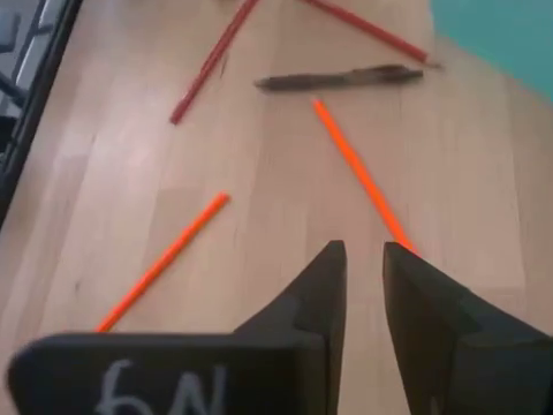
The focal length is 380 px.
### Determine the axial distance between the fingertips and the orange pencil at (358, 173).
0.167 meters

